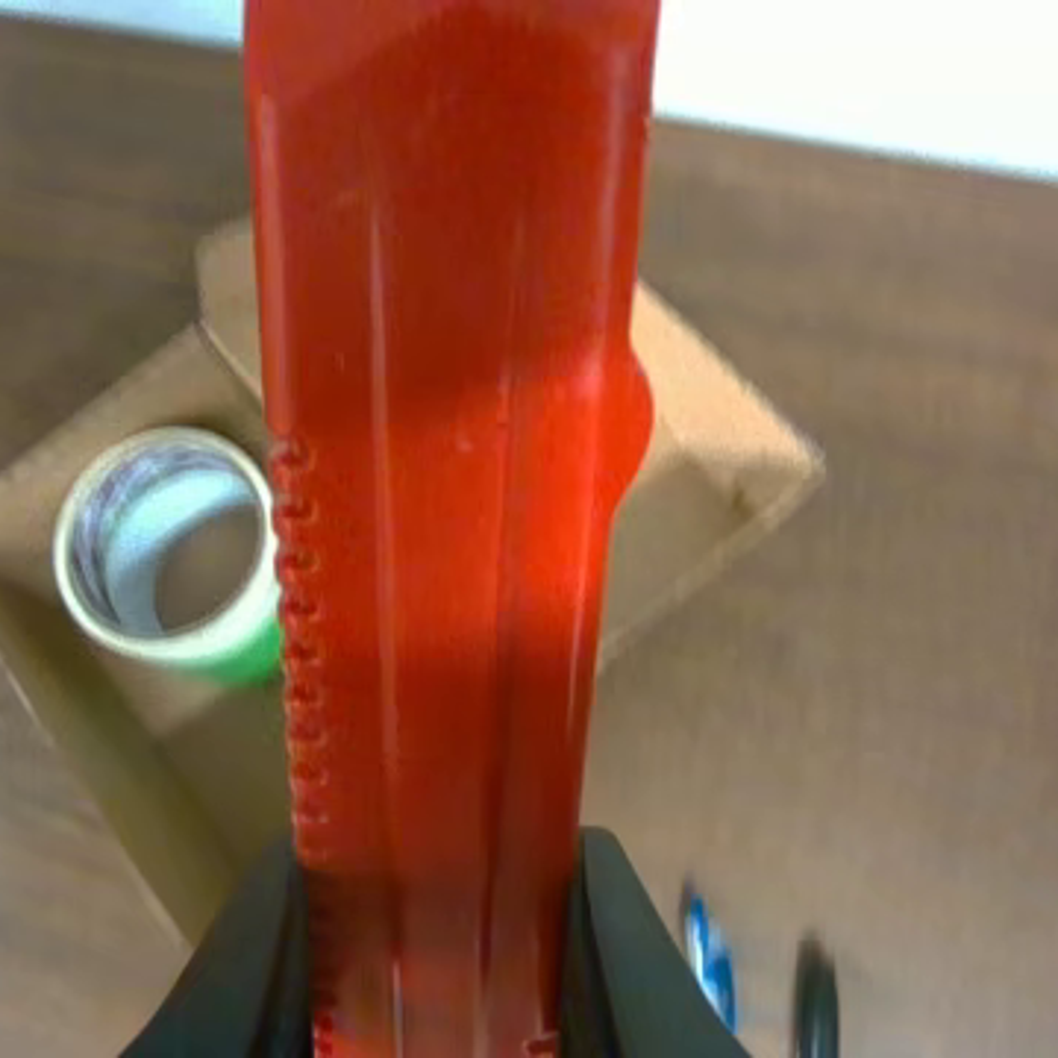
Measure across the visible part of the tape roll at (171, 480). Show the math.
Real size: about 9.2 cm
Opposite edges: (166, 427), (166, 665)
Size in pixels = 665 - 427 = 238 px
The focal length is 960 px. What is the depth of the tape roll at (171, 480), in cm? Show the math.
Distance = focal length * real size / size in pixels = 960 * 9.2 / 238 = 37.1 cm
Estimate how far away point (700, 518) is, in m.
0.429
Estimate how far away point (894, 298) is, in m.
0.449
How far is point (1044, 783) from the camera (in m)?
0.382
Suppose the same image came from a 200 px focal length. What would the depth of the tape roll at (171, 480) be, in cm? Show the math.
Distance = focal length * real size / size in pixels = 200 * 9.2 / 238 = 7.7 cm
